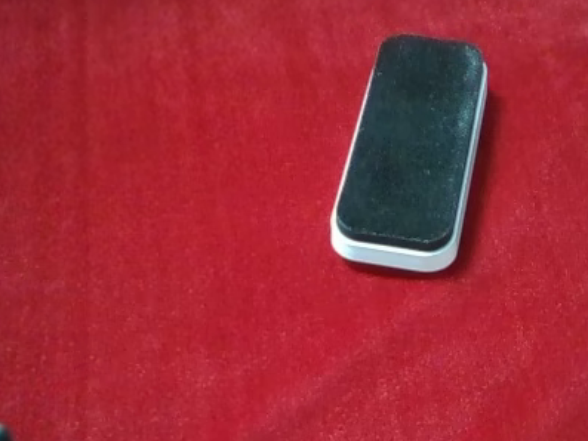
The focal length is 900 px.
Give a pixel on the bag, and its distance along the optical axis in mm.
The camera can't see the bag from here.

